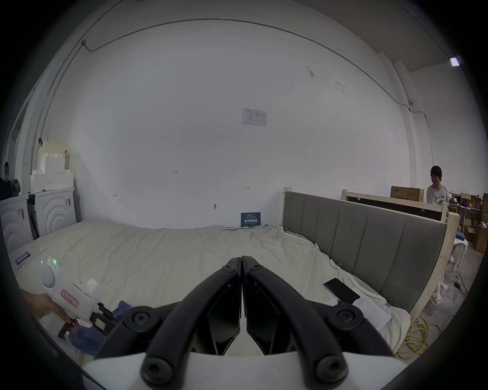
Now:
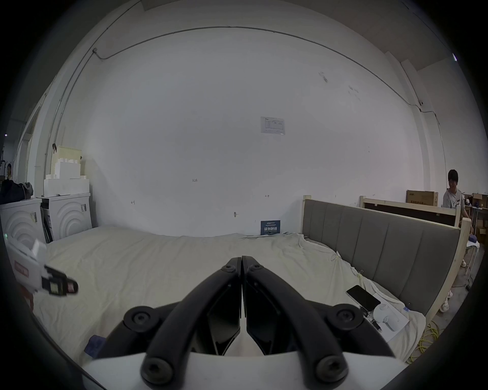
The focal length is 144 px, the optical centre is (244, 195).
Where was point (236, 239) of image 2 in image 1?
[215, 231]
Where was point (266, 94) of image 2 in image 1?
[250, 87]
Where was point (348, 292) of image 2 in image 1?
[325, 284]
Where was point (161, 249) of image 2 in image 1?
[141, 241]
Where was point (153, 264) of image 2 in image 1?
[133, 256]
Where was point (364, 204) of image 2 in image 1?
[347, 198]
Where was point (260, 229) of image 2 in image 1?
[240, 221]
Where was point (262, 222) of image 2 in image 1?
[242, 214]
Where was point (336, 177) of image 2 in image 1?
[319, 171]
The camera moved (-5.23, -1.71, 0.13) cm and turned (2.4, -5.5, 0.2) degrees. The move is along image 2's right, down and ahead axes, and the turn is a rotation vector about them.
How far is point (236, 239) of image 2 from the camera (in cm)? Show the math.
Same point in image 1: (215, 231)
Lens distortion: small
With the camera's turn undone = (215, 231) rotated by (-2.4, 5.5, -0.2) degrees = (229, 237)
Shift in x = 229 - 236 = -7 px, too small to triangulate
Depth ~ 106.1 cm
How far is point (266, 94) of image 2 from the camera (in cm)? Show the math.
Same point in image 1: (250, 87)
Lens distortion: too large to triangulate
Depth ~ 116.6 cm
